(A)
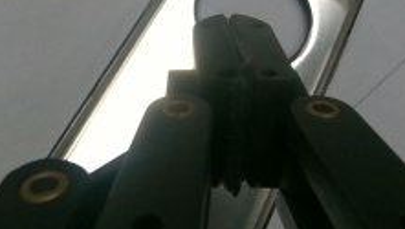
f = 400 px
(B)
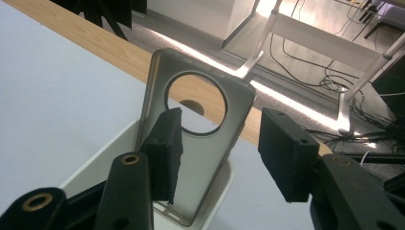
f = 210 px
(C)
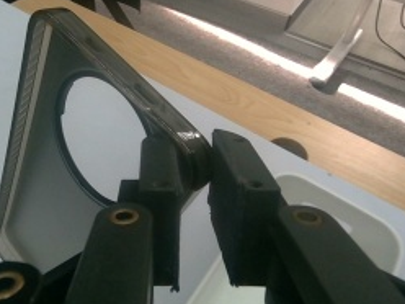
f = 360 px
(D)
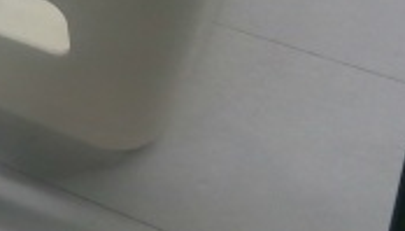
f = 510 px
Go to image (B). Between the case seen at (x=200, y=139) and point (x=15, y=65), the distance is 0.347m.
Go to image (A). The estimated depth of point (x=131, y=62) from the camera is 0.159m.
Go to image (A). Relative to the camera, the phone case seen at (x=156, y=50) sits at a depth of 0.162m.
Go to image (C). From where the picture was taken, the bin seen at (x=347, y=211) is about 0.341m away.
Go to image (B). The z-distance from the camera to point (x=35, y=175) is 0.228m.
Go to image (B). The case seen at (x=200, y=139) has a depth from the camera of 0.175m.
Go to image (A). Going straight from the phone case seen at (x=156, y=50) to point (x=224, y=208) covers 0.067m.
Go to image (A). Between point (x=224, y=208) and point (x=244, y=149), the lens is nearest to point (x=244, y=149).
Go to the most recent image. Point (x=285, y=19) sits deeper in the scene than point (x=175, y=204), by 0.052m.
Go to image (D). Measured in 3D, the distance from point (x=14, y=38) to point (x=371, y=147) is 0.132m.
